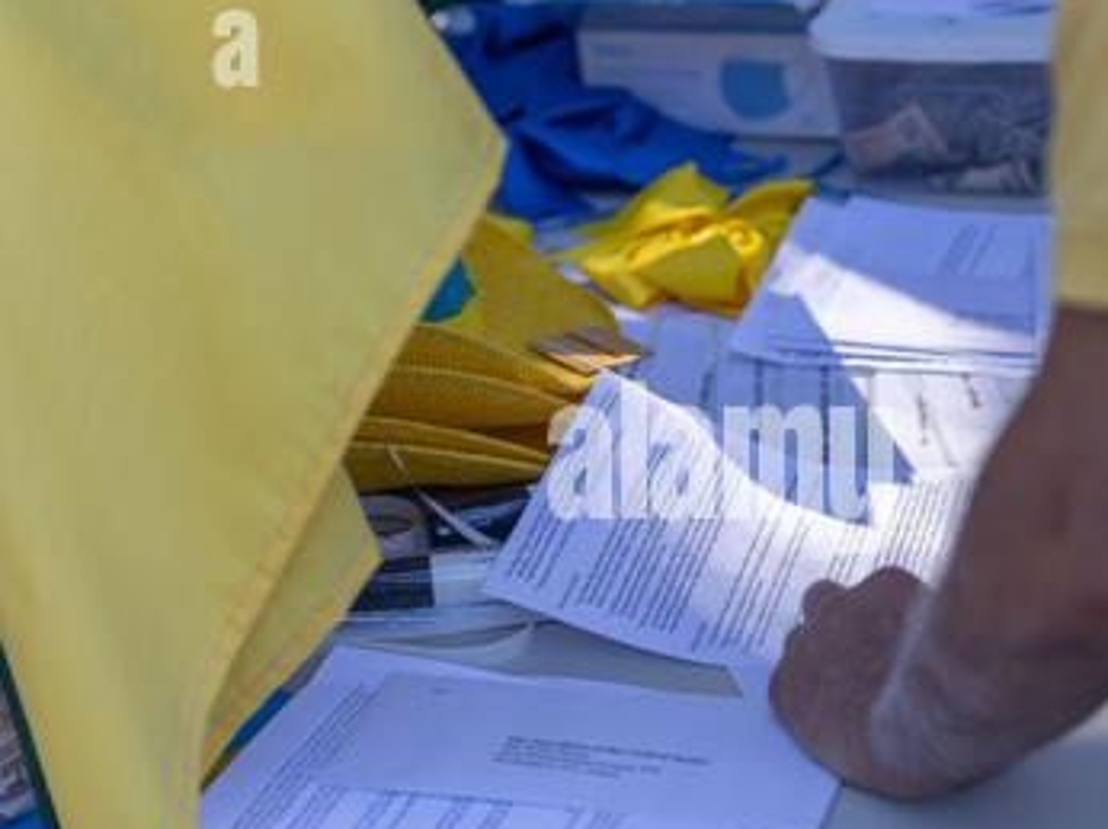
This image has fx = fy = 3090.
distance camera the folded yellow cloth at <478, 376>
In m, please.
From the lens, the folded yellow cloth at <478, 376> is about 1.482 m away.
